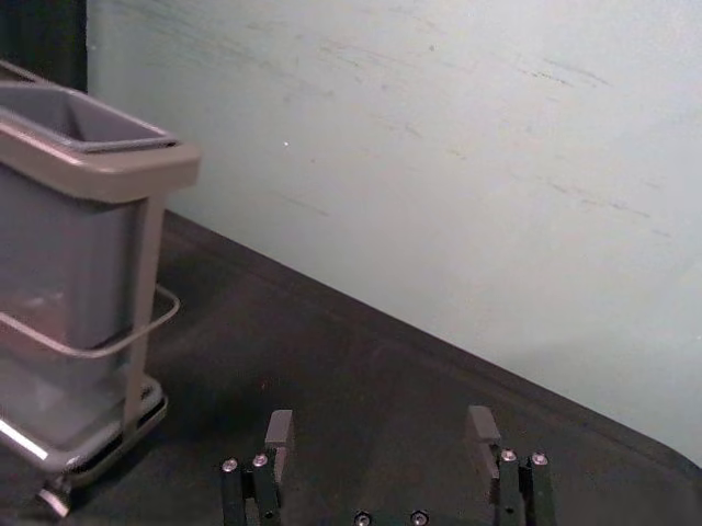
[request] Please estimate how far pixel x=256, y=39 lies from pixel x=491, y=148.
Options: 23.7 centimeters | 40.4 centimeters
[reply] 40.4 centimeters
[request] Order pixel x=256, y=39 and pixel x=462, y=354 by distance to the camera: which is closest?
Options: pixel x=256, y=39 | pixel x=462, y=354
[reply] pixel x=462, y=354
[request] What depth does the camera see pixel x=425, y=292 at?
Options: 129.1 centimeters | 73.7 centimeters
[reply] 73.7 centimeters
